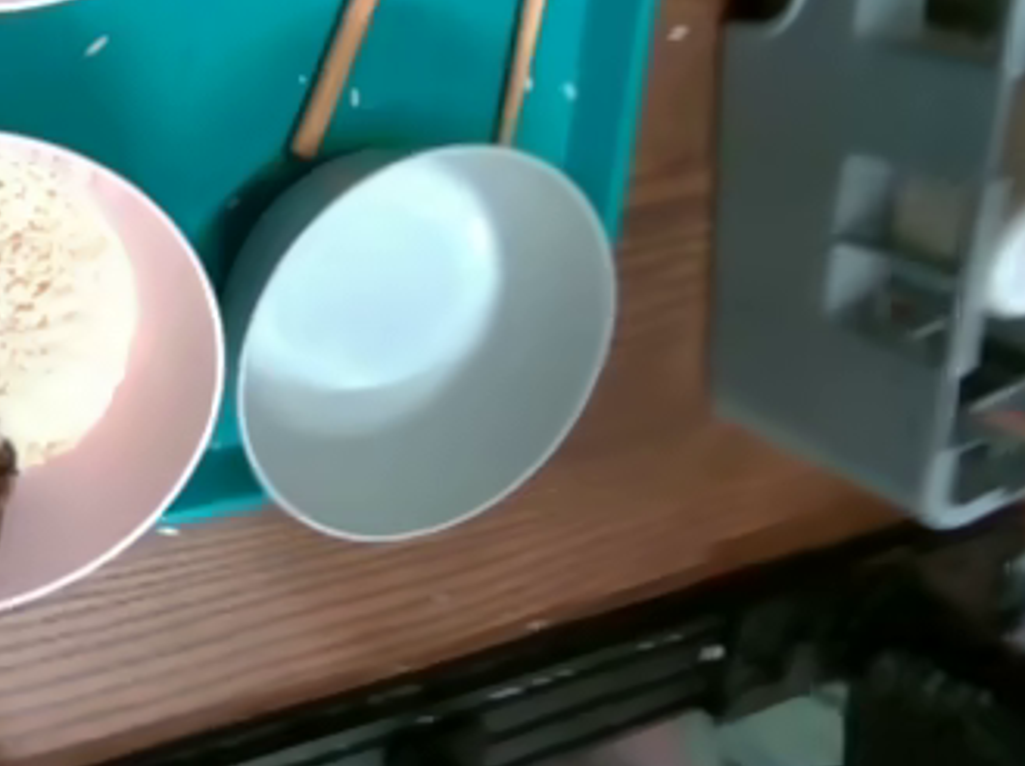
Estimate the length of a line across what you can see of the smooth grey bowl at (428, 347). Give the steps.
True span ≈ 11.6 cm
Opposite edges: (425, 151), (425, 534)
Apparent span = 534 - 151 = 383 px
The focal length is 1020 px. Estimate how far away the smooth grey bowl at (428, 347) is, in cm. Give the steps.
Depth = focal length * true span / apparent span = 1020 * 11.6 / 383 = 30.9 cm
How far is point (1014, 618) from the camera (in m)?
0.568
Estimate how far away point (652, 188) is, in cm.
36.0
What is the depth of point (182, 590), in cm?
33.3
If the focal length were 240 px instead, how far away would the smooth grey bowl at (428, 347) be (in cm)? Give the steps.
Depth = focal length * true span / apparent span = 240 * 11.6 / 383 = 7.3 cm
